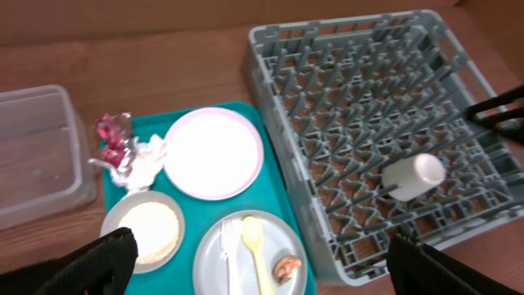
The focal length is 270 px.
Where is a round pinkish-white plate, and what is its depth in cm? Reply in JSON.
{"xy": [214, 160], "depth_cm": 50.8}
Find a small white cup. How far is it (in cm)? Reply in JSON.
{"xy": [417, 172], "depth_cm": 44.2}
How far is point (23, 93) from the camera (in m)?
0.403
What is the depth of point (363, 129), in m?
0.583
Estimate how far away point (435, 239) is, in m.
0.454
